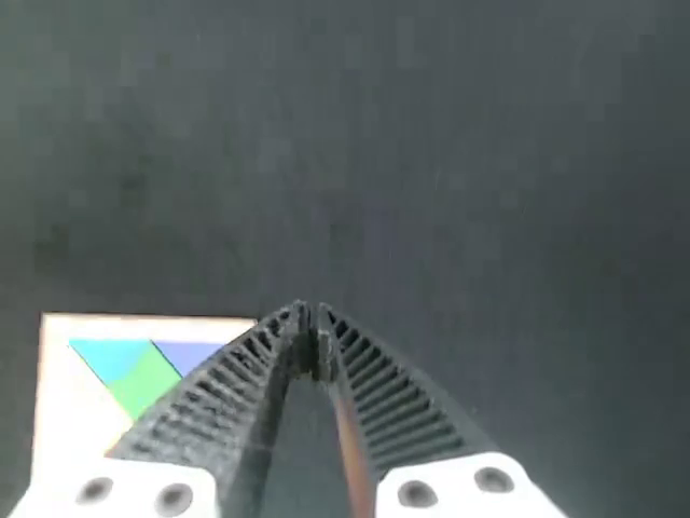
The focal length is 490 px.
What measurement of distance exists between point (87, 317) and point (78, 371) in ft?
0.10

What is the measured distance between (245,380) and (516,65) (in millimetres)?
264

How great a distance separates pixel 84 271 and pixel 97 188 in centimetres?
5.1

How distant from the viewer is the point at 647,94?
0.28 m

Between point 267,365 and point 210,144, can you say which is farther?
point 210,144

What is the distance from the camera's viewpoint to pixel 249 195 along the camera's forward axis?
29.1 cm

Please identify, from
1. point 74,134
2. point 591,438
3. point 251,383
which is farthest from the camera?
point 74,134

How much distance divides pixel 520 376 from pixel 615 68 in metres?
0.18

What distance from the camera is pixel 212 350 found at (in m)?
0.28

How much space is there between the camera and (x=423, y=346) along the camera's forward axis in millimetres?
273

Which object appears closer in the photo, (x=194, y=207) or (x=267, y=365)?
(x=267, y=365)

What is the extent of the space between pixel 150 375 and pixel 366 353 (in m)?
0.21

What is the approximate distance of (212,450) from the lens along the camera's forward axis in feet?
0.27

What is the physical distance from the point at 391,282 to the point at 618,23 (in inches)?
7.97

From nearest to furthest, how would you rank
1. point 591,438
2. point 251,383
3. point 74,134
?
1. point 251,383
2. point 591,438
3. point 74,134

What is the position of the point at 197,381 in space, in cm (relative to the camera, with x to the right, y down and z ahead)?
(-2.8, 2.6, 9.7)

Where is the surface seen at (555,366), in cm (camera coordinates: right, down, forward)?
(11.8, 6.2, 26.6)

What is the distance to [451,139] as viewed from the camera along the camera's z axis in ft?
0.94

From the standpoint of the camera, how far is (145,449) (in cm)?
8.2

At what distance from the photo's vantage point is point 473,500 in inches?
2.82

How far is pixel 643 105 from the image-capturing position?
281mm

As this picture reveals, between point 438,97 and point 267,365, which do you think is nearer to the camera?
point 267,365

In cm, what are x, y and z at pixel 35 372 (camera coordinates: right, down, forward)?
(-17.7, 7.1, 28.6)
